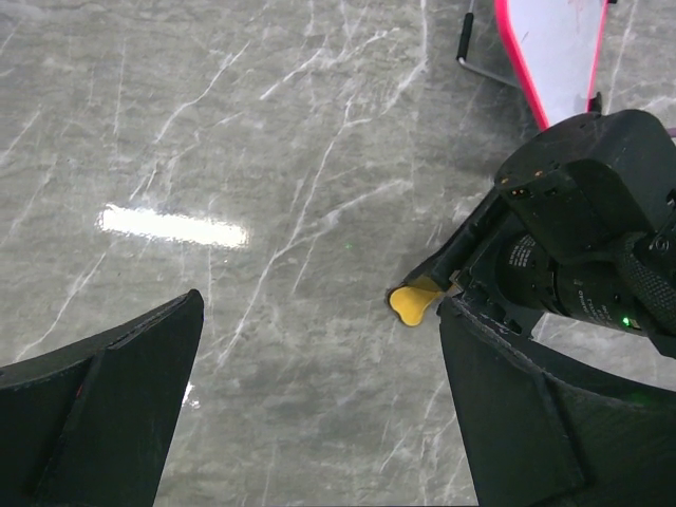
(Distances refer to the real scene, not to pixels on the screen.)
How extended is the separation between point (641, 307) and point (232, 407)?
30.6 cm

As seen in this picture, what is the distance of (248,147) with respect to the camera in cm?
38.1

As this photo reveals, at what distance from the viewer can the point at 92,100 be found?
352 mm

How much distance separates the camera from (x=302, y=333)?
37.8cm

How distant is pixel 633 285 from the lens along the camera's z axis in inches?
7.46

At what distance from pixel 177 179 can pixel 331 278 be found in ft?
0.536

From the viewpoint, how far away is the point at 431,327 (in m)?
0.408

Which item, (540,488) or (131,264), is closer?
(540,488)

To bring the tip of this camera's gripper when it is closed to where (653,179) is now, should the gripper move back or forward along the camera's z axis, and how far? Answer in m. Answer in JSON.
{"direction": "forward", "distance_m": 0.024}

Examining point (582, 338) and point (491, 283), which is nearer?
point (491, 283)

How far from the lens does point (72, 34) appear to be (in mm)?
352

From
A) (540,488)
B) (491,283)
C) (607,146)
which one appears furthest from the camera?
(491,283)

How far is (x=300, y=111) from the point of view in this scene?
39.6 cm

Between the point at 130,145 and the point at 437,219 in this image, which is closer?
the point at 130,145

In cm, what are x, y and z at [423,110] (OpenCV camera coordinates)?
(9.0, -15.1, 42.7)

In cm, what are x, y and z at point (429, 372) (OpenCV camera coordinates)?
(9.1, 11.4, 40.4)

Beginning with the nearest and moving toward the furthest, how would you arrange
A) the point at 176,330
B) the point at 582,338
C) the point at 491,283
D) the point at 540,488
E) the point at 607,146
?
the point at 540,488 → the point at 176,330 → the point at 607,146 → the point at 491,283 → the point at 582,338

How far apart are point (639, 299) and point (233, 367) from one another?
29.7 cm

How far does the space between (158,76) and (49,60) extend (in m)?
0.087

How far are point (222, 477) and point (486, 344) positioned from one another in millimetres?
328

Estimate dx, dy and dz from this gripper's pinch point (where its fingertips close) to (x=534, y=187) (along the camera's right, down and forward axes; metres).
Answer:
(0.099, -0.050, 0.043)

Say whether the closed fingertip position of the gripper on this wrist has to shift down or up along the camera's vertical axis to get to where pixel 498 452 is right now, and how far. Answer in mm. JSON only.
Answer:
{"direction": "down", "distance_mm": 28}

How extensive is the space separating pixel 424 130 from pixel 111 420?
15.73 inches

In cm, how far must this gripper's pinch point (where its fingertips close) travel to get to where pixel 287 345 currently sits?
23.6

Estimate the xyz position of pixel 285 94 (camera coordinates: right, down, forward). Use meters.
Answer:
(-0.048, -0.154, 0.394)

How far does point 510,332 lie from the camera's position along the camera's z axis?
0.107 m

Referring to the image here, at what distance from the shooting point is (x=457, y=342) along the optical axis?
129mm
